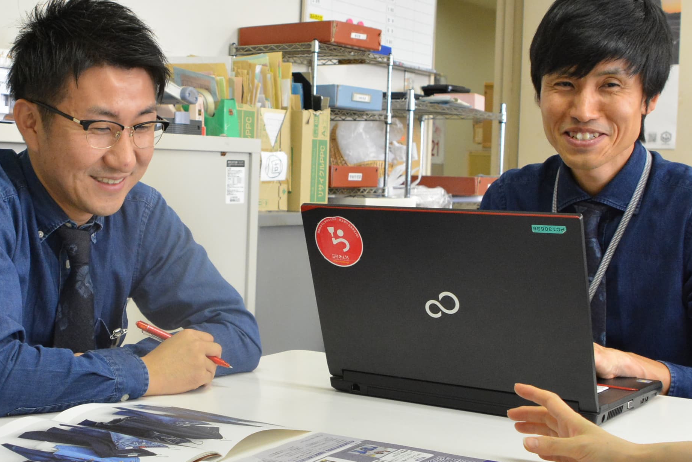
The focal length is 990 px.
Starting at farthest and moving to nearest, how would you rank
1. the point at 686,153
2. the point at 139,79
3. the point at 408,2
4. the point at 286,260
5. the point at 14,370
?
the point at 686,153
the point at 408,2
the point at 286,260
the point at 139,79
the point at 14,370

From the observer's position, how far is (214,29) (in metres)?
3.46

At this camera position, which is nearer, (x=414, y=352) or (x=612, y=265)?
(x=414, y=352)

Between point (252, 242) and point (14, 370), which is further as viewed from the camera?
point (252, 242)

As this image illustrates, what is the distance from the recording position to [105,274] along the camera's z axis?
1.66 metres

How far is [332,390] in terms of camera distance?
149cm

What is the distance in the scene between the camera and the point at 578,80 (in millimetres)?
1861

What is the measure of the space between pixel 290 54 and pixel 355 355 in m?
2.45

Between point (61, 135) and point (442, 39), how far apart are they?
8.65 meters

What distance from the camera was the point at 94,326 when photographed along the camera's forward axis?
1611 millimetres

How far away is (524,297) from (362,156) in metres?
2.72

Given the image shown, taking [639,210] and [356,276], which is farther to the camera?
[639,210]

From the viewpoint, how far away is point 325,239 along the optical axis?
4.49ft

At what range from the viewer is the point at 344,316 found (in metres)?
1.41

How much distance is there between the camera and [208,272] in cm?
177

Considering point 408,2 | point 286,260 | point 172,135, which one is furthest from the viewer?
point 408,2

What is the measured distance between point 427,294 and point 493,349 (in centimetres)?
11

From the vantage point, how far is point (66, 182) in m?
1.54

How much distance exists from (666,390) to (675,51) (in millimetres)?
4208

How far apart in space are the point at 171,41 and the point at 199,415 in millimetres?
2239

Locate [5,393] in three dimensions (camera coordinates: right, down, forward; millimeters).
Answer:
(-434, 208, 1229)

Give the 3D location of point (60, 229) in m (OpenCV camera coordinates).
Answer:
(-0.46, 0.00, 1.55)

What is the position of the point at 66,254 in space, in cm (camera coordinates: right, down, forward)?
(-45, 4, 156)
